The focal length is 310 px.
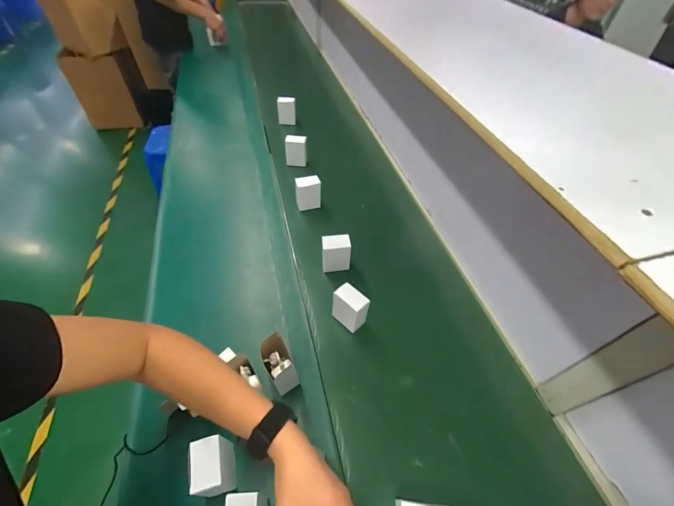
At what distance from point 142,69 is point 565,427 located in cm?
290.1

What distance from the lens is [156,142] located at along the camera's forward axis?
1673 mm

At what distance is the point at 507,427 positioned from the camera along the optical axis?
671 mm

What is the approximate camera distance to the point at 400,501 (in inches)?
18.46

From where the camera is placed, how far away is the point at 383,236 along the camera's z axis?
104.6 centimetres

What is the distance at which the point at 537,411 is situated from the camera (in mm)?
649

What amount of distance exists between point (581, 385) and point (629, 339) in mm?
128

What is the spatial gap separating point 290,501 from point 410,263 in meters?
0.81

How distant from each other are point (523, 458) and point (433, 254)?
0.56 metres

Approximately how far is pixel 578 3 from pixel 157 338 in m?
2.13

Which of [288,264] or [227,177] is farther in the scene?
[227,177]

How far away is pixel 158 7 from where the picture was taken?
1.76 m

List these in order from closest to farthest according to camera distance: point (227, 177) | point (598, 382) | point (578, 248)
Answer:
1. point (598, 382)
2. point (578, 248)
3. point (227, 177)

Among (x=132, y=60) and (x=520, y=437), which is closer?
(x=520, y=437)

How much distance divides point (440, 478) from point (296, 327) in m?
0.37

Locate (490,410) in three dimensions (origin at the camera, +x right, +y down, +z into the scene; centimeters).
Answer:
(34.3, 34.9, 69.8)

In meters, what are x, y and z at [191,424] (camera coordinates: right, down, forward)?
(-0.264, 0.310, 0.568)

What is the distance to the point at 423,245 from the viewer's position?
1.03 meters

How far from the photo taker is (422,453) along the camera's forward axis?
54.5 cm

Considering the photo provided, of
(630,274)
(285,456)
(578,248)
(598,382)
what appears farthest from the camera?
(578,248)

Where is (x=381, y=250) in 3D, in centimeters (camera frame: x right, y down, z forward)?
(15.0, -0.9, 105.3)

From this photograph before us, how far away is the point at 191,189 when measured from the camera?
1587 mm

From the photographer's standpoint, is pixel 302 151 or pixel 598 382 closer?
pixel 598 382
